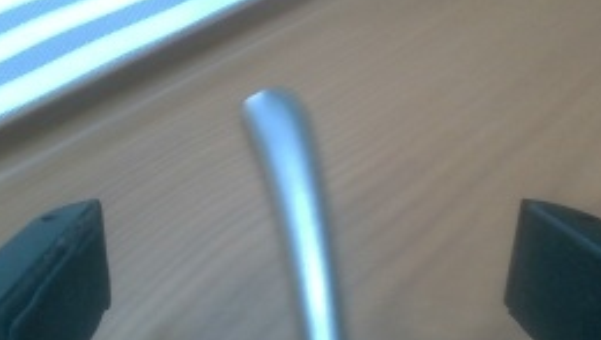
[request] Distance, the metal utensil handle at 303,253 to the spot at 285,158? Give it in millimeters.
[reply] 33 mm
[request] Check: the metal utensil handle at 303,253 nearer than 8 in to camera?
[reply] yes
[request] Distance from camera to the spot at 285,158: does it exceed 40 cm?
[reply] no
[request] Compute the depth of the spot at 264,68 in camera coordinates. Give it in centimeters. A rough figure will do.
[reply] 18 cm
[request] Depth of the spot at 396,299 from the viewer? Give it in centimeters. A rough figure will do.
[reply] 15 cm
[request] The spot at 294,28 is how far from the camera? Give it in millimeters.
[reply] 195 mm
